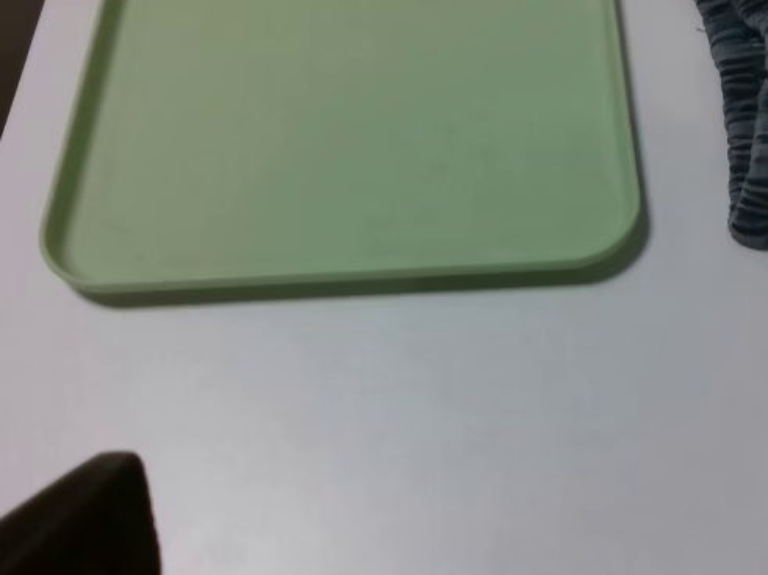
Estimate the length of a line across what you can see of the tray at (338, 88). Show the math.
Real span ≈ 27.6 cm
Edge pixels: (77, 99), (622, 71)
Apparent span = √((622 - 77)² + (99 - 71)²) = 546 px
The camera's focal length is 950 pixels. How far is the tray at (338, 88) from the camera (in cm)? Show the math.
Depth = focal length · real span / apparent span = 950 · 27.6 / 546 = 48.0 cm
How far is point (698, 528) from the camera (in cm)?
34.9
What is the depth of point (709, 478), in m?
0.361
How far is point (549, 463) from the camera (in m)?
0.369
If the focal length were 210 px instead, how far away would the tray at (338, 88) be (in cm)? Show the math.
Depth = focal length · real span / apparent span = 210 · 27.6 / 546 = 10.6 cm
